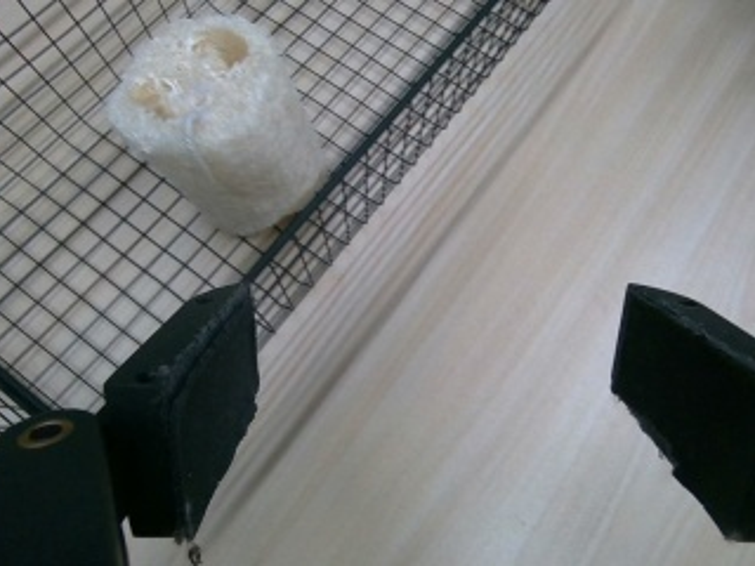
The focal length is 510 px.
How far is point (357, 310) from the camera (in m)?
0.235
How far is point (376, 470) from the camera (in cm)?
21.6
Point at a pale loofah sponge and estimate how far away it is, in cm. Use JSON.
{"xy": [206, 112], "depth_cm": 16.4}
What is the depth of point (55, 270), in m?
0.232
